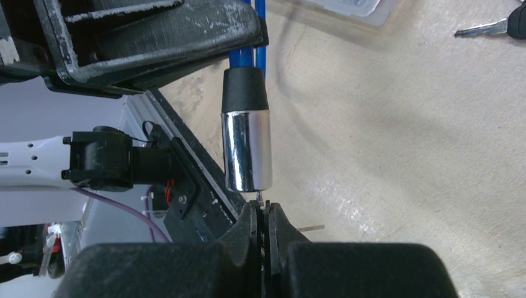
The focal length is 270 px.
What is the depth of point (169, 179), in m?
0.454
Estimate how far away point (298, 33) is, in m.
0.309
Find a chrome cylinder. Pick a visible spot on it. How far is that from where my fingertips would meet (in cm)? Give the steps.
Where the fingertips would meet: pixel (264, 200), depth ≈ 14.8 cm
Chrome cylinder: pixel (247, 147), depth ≈ 12.8 cm
Ahead = object depth - fingertip depth = 12.8 - 14.8 = -2.0 cm
Right of the fingertips ≈ -0.8 cm
Down from the fingertips ≈ -2.9 cm
Distance = sqrt(ahead^2 + right^2 + down^2) = sqrt((-2.0)^2 + (-0.8)^2 + (-2.9)^2) = 3.6 cm
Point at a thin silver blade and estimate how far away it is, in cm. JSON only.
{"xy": [495, 28], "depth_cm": 18.5}
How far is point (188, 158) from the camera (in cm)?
44.0
